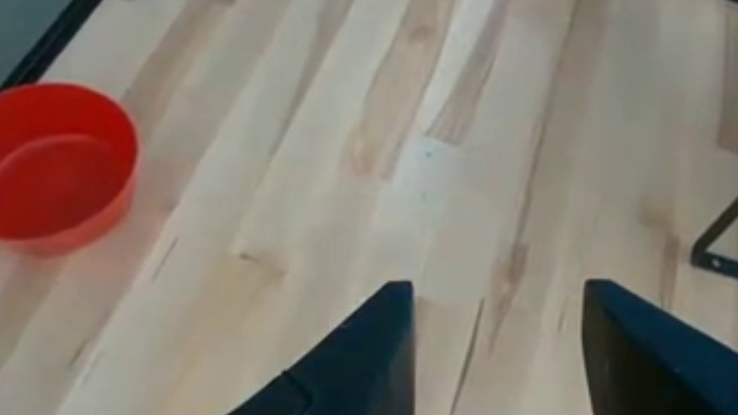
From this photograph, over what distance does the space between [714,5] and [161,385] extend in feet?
1.89

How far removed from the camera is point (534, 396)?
17.90 inches

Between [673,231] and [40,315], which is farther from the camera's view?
[673,231]

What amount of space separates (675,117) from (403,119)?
0.754 ft

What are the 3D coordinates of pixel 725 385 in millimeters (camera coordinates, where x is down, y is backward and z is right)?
(18, -69, 36)

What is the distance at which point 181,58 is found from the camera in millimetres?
576

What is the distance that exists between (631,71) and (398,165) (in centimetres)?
23.0

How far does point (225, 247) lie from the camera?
498 millimetres

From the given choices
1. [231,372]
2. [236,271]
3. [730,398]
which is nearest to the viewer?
[730,398]

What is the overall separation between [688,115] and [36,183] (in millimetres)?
502

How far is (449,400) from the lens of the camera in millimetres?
452

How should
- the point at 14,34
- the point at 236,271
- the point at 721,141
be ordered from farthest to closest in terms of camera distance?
the point at 14,34 > the point at 721,141 > the point at 236,271

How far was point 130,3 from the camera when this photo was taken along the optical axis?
0.60m

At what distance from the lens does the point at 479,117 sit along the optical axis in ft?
1.85

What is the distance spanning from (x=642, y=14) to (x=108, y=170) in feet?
1.54

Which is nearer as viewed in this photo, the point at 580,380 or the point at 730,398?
the point at 730,398

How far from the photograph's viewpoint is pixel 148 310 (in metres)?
0.47

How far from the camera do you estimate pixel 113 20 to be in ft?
1.94

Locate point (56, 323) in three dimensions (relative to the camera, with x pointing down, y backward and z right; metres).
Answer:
(0.072, -0.465, -0.192)

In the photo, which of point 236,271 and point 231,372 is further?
point 236,271

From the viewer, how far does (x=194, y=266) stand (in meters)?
0.49

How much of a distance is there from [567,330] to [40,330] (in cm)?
33.6

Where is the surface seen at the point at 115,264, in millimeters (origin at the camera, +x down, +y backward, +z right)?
(37, -487, -164)
